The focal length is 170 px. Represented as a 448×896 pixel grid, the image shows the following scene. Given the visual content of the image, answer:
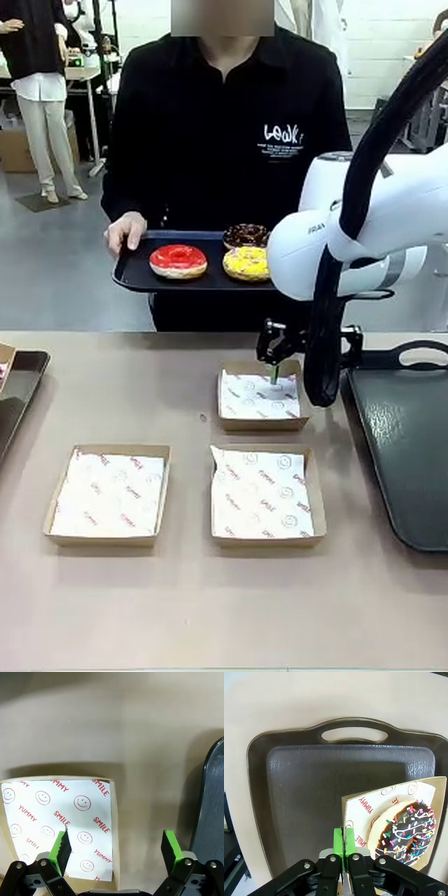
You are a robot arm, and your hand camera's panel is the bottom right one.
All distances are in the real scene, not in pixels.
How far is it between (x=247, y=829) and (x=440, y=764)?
1.092ft

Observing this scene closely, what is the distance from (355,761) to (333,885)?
174 mm

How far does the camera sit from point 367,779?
23.2 centimetres

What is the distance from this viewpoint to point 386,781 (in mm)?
232

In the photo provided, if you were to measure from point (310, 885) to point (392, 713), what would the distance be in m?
0.222

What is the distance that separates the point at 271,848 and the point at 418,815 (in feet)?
0.741

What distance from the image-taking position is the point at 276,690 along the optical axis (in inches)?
8.08

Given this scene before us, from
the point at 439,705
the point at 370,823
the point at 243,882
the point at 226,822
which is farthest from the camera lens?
the point at 243,882

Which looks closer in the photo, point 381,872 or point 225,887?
point 381,872

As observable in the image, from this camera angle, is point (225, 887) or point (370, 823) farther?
point (225, 887)

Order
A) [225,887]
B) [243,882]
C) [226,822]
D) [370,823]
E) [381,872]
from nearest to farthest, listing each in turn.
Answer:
[381,872] → [370,823] → [225,887] → [226,822] → [243,882]

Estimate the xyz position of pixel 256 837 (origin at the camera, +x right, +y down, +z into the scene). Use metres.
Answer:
(-0.141, 0.093, 0.264)

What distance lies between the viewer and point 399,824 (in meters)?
0.153

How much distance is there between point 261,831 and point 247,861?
0.112 m

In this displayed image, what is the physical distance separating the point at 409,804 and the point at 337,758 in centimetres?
11.3

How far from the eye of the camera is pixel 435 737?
0.196 m

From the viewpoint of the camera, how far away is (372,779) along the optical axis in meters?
0.232

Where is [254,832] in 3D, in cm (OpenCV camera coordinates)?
(-14.2, 8.3, 26.2)

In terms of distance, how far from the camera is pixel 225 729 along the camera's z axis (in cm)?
21.9

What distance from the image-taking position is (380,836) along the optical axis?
0.510 ft

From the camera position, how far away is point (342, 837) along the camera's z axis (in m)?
0.130

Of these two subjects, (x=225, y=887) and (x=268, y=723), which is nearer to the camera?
(x=268, y=723)

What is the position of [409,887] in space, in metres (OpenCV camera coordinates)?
(0.039, 0.056, 0.072)
